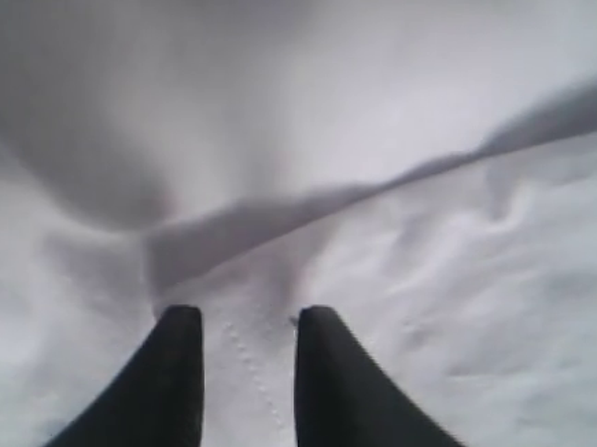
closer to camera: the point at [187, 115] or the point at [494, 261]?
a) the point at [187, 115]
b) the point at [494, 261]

a

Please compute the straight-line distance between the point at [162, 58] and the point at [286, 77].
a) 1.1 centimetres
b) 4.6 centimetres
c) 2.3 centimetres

c

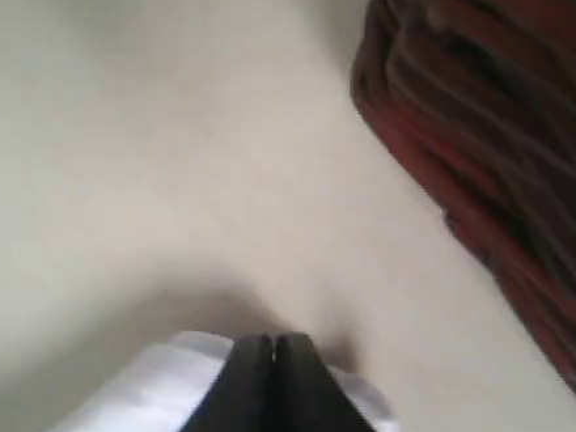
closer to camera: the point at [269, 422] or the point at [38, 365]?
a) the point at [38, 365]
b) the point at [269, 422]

b

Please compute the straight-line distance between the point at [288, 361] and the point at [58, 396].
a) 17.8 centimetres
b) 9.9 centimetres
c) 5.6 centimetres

b

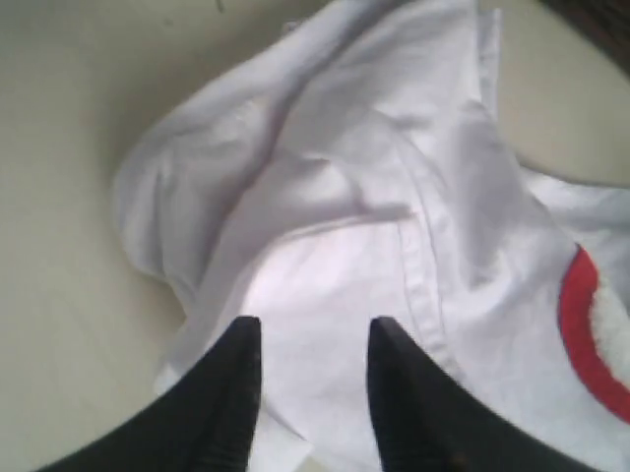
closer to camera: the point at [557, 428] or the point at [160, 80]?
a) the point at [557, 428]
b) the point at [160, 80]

a

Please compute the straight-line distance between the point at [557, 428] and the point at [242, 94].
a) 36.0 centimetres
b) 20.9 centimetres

b

